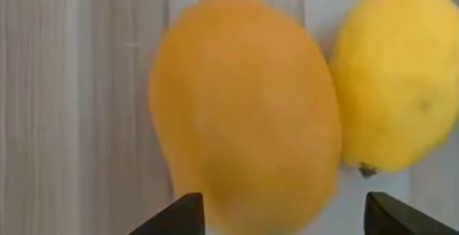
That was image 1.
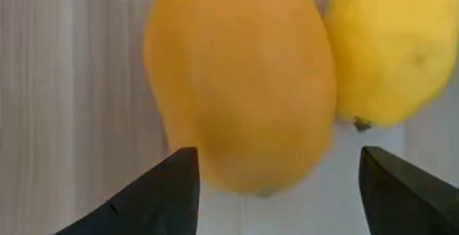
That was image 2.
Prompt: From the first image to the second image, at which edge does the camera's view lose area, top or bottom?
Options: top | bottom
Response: top

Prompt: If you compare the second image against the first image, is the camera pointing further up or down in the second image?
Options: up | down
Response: down

